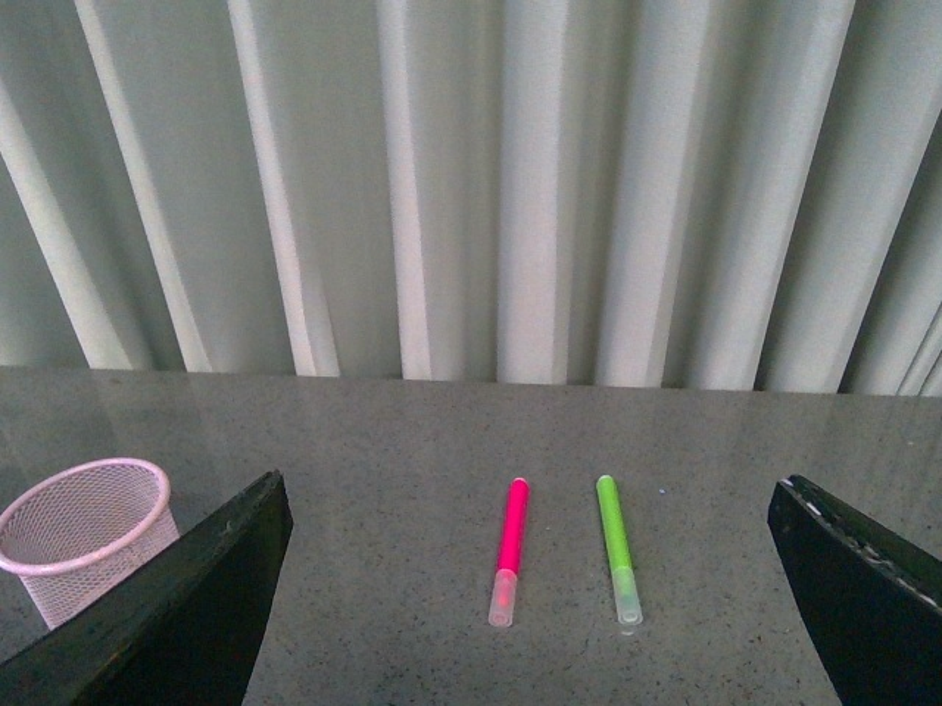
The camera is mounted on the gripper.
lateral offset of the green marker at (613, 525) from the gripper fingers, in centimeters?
9.9 to the right
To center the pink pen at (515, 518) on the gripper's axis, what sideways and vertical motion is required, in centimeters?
2.5 to the right; 26.2 down
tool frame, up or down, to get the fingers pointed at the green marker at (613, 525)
down
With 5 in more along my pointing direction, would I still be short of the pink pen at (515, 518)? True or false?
true
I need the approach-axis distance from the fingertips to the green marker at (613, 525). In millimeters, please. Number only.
247
